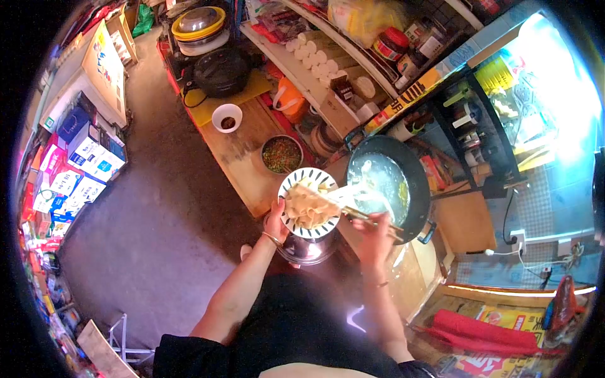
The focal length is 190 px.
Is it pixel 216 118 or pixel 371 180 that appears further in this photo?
pixel 216 118

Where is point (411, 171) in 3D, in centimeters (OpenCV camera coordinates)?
(40.7, -10.7, 72.8)

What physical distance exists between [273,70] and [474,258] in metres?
1.667

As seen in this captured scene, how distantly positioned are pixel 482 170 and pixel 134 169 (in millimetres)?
2267

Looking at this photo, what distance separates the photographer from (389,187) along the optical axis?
0.702 m

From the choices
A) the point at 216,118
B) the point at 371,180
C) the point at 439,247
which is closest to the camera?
the point at 371,180

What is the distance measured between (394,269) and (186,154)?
5.259ft

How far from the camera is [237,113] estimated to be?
84.2cm

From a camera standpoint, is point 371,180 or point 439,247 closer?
point 371,180

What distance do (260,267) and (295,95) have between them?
0.797 metres

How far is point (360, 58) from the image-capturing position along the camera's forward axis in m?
0.440

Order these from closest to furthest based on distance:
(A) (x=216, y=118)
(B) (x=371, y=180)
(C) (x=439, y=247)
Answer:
(B) (x=371, y=180)
(A) (x=216, y=118)
(C) (x=439, y=247)

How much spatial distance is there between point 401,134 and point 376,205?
1.148 feet

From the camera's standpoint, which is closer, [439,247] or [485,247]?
[485,247]

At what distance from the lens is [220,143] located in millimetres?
860

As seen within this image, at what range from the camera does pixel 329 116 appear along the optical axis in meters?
0.709

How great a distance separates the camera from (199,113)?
84.5cm

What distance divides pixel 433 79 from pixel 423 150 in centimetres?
45.2

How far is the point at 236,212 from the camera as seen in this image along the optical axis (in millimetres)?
1362

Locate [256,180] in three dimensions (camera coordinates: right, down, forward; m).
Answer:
(-0.270, -0.079, 0.899)

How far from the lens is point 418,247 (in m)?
0.858

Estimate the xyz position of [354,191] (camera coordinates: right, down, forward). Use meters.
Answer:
(0.136, -0.021, 0.639)

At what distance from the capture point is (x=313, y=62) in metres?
0.707
